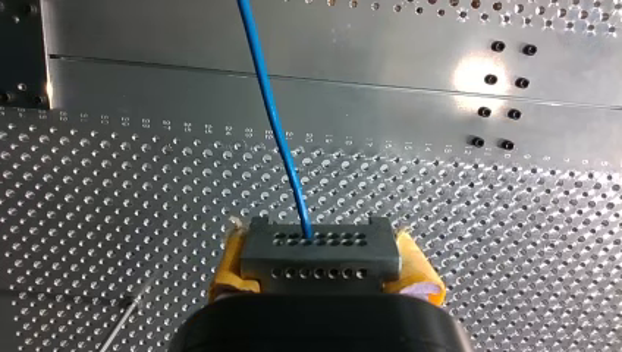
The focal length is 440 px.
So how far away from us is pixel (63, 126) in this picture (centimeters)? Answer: 43.4
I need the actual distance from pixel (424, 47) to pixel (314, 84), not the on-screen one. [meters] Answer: 0.107
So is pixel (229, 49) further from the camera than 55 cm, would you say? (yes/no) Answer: No
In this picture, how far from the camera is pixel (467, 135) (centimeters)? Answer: 43.8
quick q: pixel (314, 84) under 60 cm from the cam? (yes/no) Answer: Yes
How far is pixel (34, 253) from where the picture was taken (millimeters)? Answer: 476
